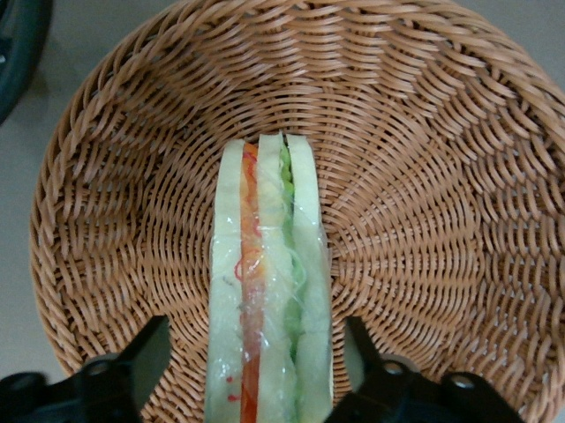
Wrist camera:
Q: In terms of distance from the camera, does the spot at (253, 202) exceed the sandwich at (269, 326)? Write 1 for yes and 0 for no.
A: 1
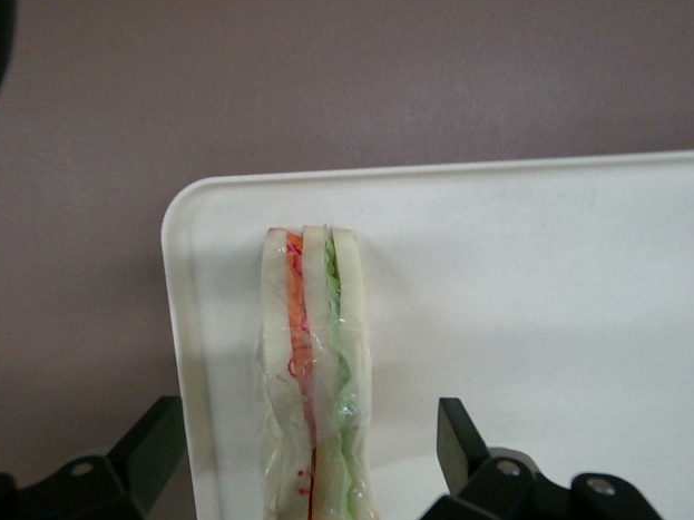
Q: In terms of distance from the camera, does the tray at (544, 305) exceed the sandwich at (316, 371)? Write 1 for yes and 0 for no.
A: 1
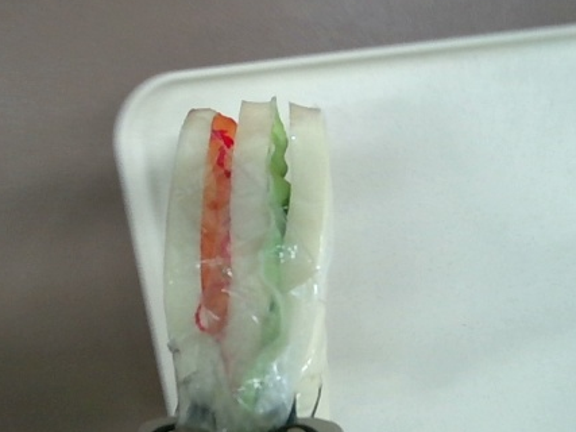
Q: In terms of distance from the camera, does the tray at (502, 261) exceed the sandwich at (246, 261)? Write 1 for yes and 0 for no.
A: 1
